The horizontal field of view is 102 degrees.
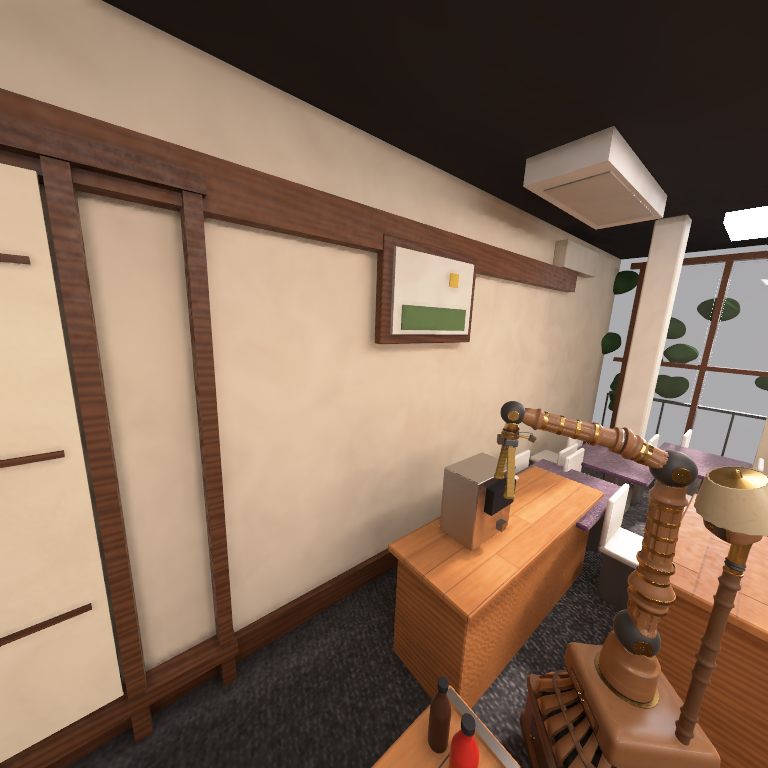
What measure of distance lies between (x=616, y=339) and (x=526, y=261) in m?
3.220

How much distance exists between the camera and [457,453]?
310.2 centimetres

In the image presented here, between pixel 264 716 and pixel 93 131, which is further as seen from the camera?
pixel 264 716

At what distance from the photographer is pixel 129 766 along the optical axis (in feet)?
4.821

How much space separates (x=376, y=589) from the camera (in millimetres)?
2487

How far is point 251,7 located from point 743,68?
6.661ft

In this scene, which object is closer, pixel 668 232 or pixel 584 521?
pixel 584 521

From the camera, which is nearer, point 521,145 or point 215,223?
point 215,223

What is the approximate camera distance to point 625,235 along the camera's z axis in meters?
3.738

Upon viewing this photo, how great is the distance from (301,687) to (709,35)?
3595mm

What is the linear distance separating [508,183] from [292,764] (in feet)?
12.642

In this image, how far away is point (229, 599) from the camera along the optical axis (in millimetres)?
1721

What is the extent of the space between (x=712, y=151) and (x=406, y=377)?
239.6cm

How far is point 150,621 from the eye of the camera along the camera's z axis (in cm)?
161.8

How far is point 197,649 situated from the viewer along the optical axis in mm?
1728

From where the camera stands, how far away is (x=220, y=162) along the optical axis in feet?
4.499

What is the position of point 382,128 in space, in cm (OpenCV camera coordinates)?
(-0.9, -151.0, 183.8)

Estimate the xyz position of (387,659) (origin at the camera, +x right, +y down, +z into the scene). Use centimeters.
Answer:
(2.2, 175.1, 197.7)

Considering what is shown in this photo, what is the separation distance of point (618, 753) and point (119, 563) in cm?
206.8

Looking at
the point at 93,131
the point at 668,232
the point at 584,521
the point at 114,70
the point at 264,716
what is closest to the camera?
the point at 93,131

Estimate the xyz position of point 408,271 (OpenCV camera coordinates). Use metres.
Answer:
(0.166, -0.761, 2.104)

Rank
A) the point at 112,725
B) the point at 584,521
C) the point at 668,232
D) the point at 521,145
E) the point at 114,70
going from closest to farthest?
the point at 114,70 → the point at 112,725 → the point at 521,145 → the point at 584,521 → the point at 668,232

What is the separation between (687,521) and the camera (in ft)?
6.549
